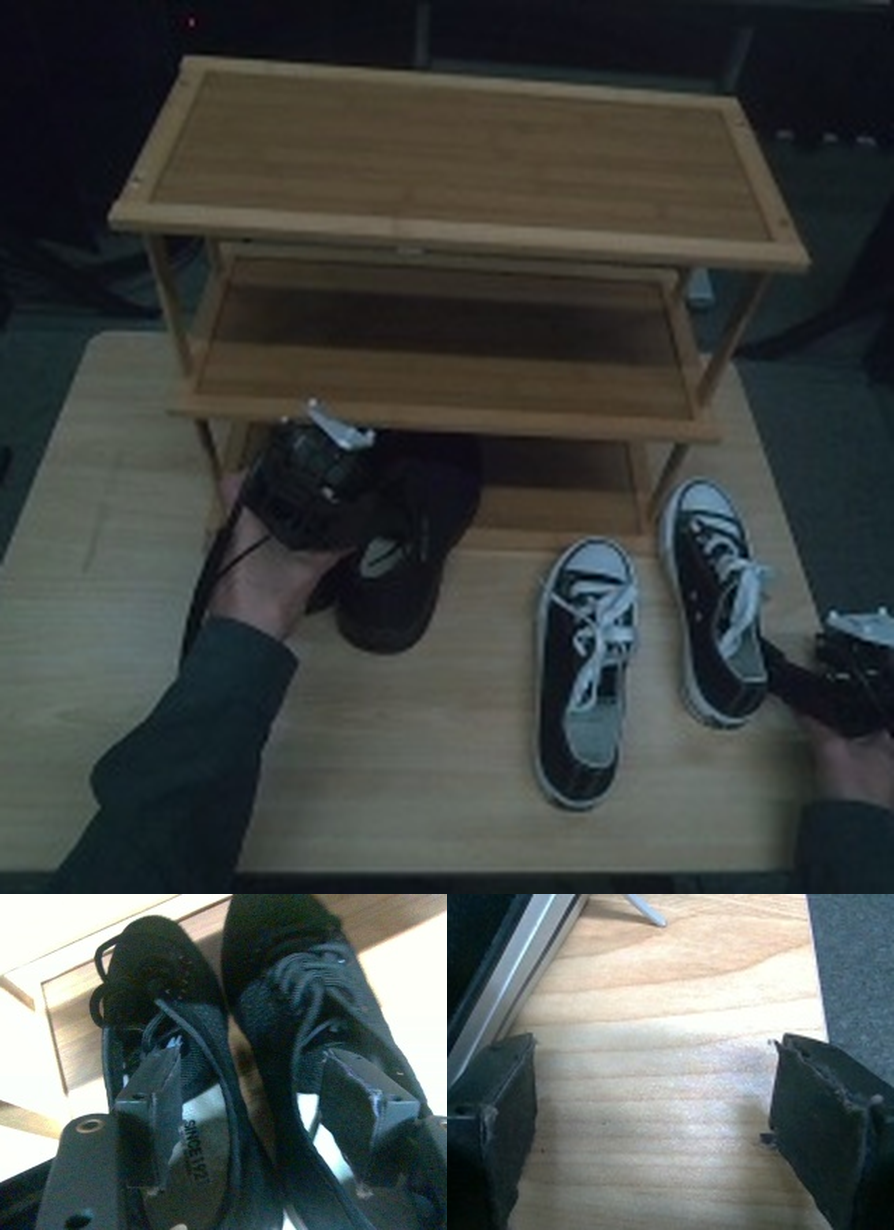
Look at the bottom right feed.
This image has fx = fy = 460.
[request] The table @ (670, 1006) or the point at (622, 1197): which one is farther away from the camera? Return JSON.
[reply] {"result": "table @ (670, 1006)"}
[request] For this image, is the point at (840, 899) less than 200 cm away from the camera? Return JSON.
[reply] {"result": true}
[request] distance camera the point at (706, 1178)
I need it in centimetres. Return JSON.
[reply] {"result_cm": 11}
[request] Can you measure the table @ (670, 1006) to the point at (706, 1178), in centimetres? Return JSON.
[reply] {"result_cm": 5}
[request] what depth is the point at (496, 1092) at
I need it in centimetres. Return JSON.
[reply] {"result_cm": 7}
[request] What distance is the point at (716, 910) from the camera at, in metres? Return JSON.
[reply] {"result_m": 0.15}
